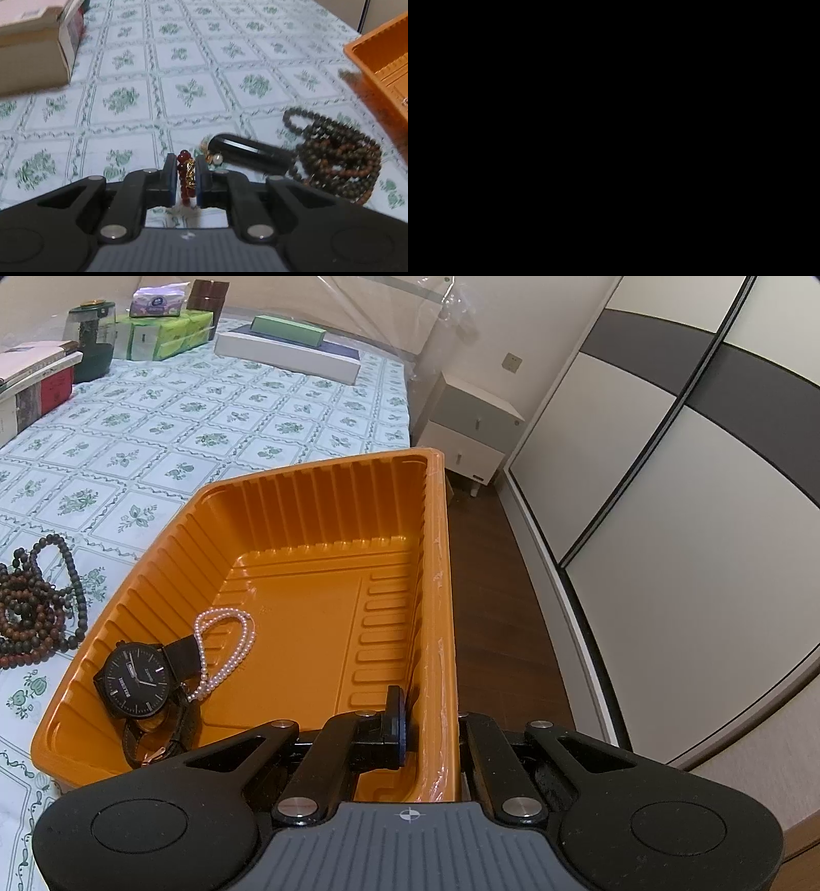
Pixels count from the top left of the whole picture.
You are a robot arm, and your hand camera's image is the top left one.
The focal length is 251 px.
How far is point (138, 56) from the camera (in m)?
0.374
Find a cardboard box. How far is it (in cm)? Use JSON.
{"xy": [23, 51], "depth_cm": 27.5}
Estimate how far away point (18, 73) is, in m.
0.292
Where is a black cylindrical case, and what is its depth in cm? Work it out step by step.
Location: (249, 151)
Endpoints: (246, 168), (254, 140)
Apparent size = √((254 - 246)² + (168 - 140)²) = 29 px
Real size ≈ 2.6 cm
Depth = focal length · real size / apparent size = 251 · 2.6 / 29 = 22.5 cm
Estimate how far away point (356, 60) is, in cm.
29.9
